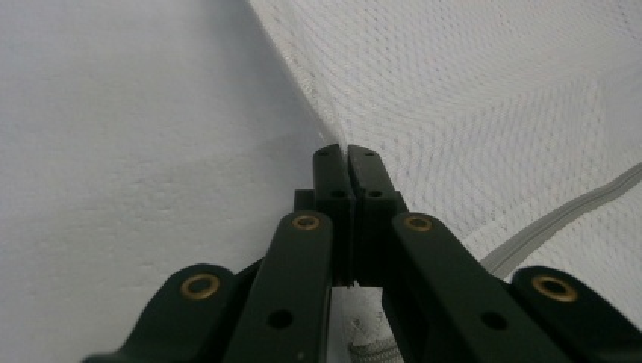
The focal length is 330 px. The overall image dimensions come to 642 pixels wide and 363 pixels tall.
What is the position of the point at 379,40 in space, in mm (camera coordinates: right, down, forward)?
(30, -73, 169)

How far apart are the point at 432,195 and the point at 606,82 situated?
0.670 ft

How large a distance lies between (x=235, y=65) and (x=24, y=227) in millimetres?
88

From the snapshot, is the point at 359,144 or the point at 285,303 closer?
the point at 285,303

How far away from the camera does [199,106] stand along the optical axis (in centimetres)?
12.1

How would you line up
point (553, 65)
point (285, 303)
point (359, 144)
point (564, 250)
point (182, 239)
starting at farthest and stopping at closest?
1. point (553, 65)
2. point (564, 250)
3. point (359, 144)
4. point (182, 239)
5. point (285, 303)

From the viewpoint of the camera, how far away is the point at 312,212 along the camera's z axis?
8.0 centimetres

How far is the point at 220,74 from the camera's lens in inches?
5.09

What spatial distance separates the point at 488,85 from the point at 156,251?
0.623ft

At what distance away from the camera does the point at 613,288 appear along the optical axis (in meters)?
0.171

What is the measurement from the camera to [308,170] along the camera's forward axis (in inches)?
4.71

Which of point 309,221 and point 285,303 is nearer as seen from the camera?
point 285,303

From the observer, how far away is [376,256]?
0.276 ft

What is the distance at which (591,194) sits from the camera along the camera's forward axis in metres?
0.190

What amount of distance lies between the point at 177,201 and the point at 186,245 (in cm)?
1.5

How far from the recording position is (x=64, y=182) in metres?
0.098

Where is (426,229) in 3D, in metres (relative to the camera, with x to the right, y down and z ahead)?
(0.024, 0.011, 0.074)
